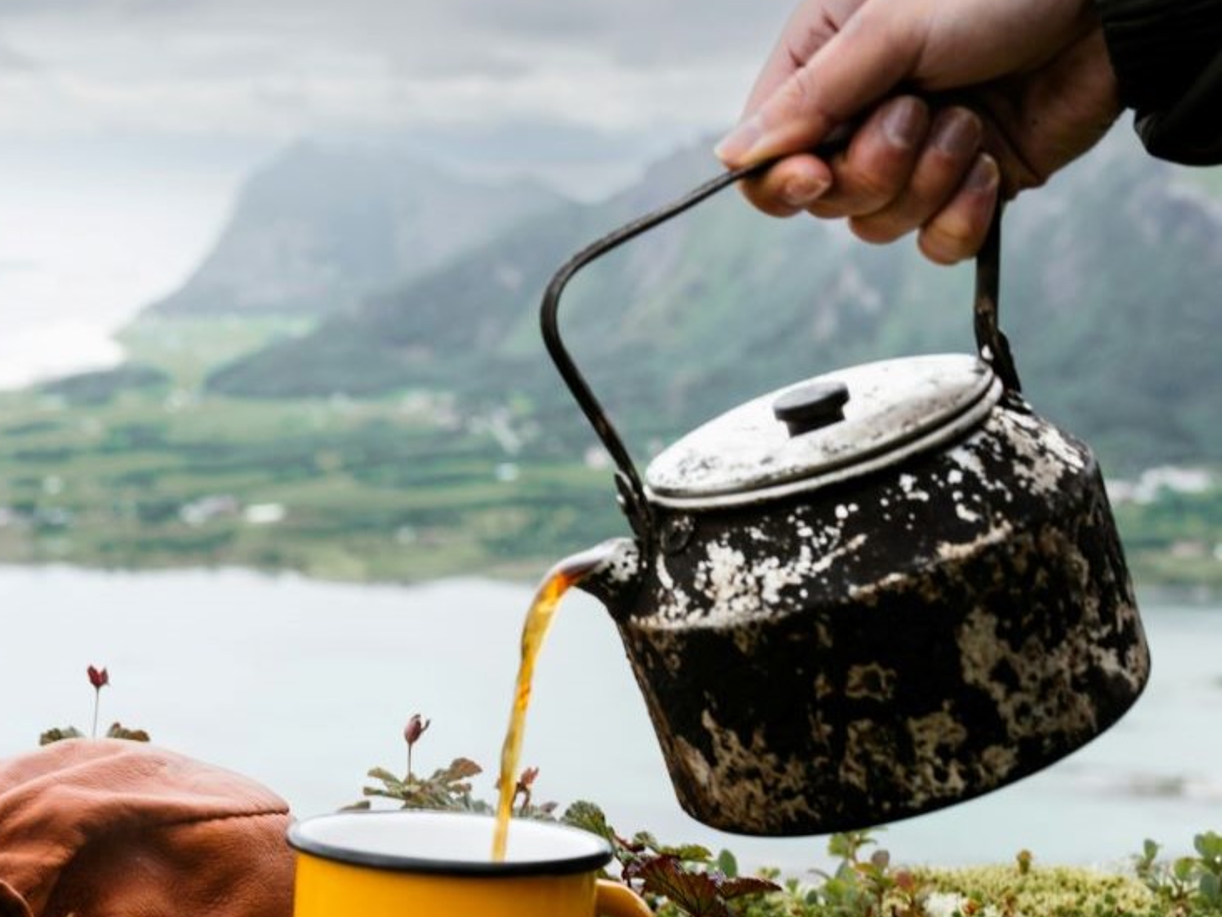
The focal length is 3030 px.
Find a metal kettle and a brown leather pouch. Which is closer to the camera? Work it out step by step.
Metal kettle: at (862, 585), depth ≈ 78.4 cm
Brown leather pouch: at (72, 866), depth ≈ 97.5 cm
Compare the depths: 78.4 < 97.5
Closer: metal kettle
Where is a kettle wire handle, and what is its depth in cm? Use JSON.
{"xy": [678, 207], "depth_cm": 80.8}
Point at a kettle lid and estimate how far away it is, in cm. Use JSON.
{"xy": [825, 431], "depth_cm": 81.1}
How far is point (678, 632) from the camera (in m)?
0.812
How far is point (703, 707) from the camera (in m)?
0.820
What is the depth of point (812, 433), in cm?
81.4
